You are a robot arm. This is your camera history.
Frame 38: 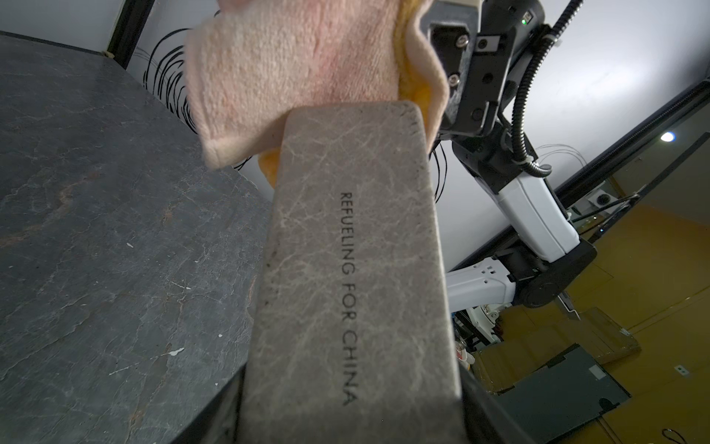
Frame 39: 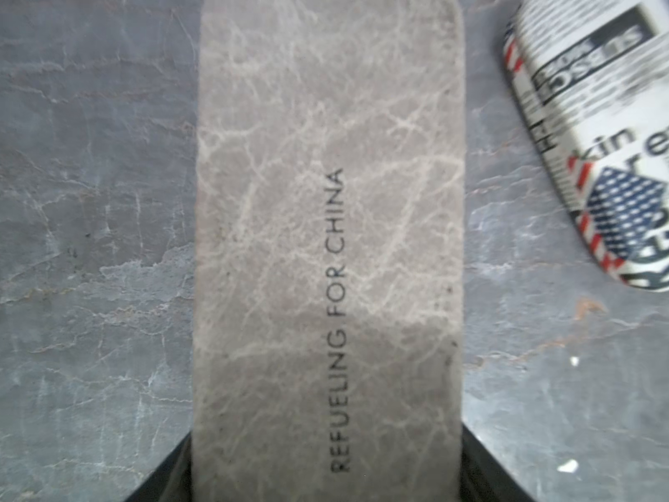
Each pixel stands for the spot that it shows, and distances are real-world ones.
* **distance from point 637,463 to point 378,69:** 240 millimetres
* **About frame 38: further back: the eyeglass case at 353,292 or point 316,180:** point 316,180
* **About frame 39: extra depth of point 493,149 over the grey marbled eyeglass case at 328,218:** 96 millimetres
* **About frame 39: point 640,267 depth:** 142 millimetres
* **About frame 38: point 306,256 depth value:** 94 millimetres
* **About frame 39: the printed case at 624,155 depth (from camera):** 139 millimetres
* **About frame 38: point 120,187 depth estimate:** 376 millimetres
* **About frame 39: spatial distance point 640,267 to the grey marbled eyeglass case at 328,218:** 173 millimetres
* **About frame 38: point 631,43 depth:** 519 millimetres
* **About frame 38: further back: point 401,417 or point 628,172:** point 628,172
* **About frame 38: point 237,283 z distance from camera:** 418 millimetres
